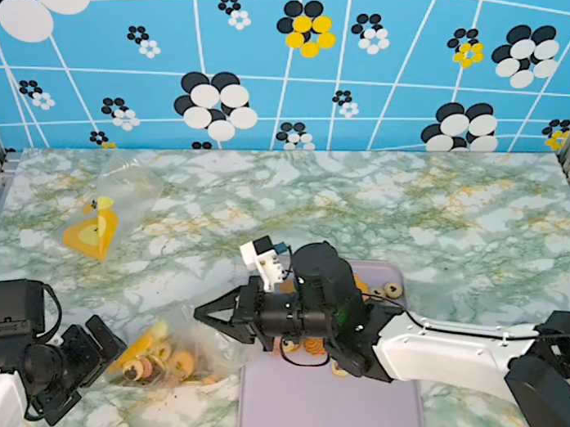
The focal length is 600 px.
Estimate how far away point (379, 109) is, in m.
1.20
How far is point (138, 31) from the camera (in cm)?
105.6
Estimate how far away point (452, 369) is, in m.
0.59
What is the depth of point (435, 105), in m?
1.20
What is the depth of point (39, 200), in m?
1.16
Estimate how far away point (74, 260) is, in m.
1.07
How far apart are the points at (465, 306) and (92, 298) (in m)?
0.63
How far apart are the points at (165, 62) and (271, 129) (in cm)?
25.4
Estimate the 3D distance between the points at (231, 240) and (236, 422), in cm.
33.8
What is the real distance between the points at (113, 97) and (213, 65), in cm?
21.0
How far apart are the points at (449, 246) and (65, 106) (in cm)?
77.3
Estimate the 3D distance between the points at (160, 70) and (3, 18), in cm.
27.9
